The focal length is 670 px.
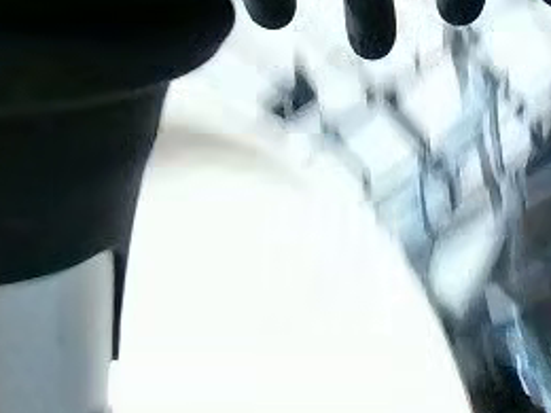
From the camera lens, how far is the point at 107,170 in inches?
2.67

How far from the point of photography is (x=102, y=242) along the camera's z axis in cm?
7.3

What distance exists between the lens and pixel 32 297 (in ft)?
0.24

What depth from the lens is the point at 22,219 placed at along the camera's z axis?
6.5 cm

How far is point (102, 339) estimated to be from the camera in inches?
3.27

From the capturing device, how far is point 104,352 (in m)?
0.09
